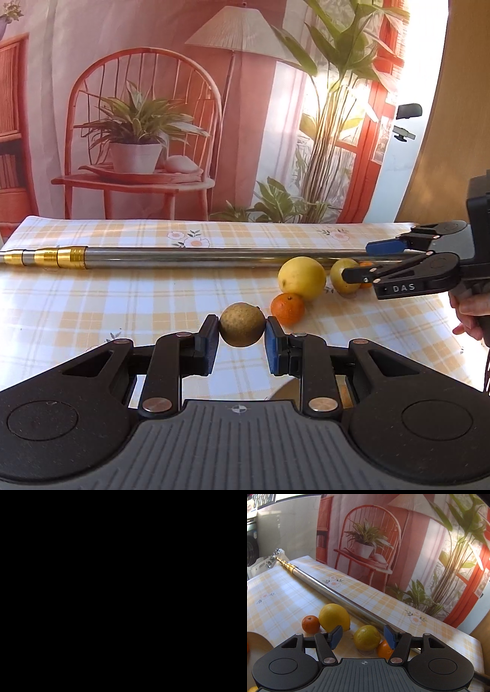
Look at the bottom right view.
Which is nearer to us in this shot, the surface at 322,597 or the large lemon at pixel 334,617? Closer: the large lemon at pixel 334,617
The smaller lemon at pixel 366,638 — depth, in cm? Around 18.4 centimetres.
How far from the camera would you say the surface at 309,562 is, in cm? Roughly 47.8 centimetres.
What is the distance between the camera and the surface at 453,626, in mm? Its depth is about 482 millimetres.
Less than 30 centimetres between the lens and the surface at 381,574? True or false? False
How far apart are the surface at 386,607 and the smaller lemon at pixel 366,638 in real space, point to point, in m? Just about 0.154 metres.
